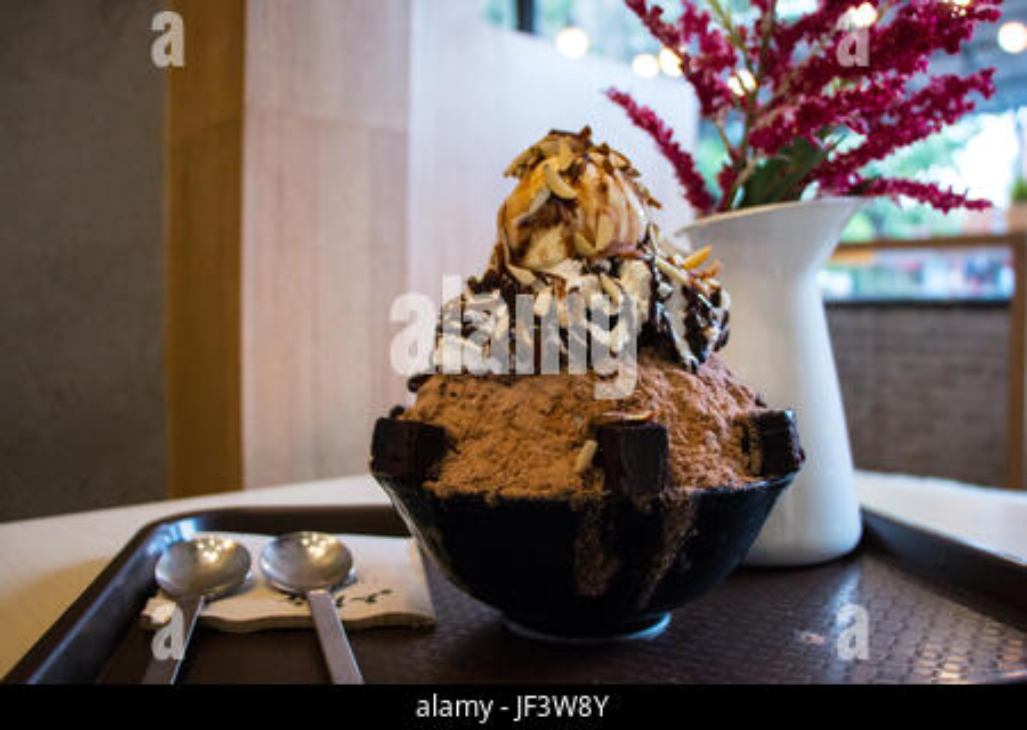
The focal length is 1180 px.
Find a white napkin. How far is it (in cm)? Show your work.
Pixel: (354, 601)
Edges: (142, 614), (425, 580)
Size in the image = sqrt((425 - 142)**2 + (614 - 580)**2) = 285 px
Real size ~ 12.1 cm
Depth = focal length * real size / size in the image = 1180 * 12.1 / 285 = 50.1 cm
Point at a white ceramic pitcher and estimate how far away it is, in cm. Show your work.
Pixel: (793, 363)
Edges: (770, 208), (820, 560)
Size in the image = sqrt((820 - 770)**2 + (560 - 208)**2) = 356 px
Real size ~ 17.6 cm
Depth = focal length * real size / size in the image = 1180 * 17.6 / 356 = 58.3 cm
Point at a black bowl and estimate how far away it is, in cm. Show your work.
Pixel: (583, 534)
Edges: (405, 521), (751, 539)
Size in the image = sqrt((751 - 405)**2 + (539 - 521)**2) = 346 px
Real size ~ 13.1 cm
Depth = focal length * real size / size in the image = 1180 * 13.1 / 346 = 44.7 cm
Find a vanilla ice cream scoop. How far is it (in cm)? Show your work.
Pixel: (571, 204)
Edges: (498, 224), (642, 185)
Size in the image = sqrt((642 - 498)**2 + (224 - 185)**2) = 149 px
Real size ~ 6.1 cm
Depth = focal length * real size / size in the image = 1180 * 6.1 / 149 = 48.3 cm
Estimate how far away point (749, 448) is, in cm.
46.7
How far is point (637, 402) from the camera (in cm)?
46.0
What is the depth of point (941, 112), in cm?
56.6
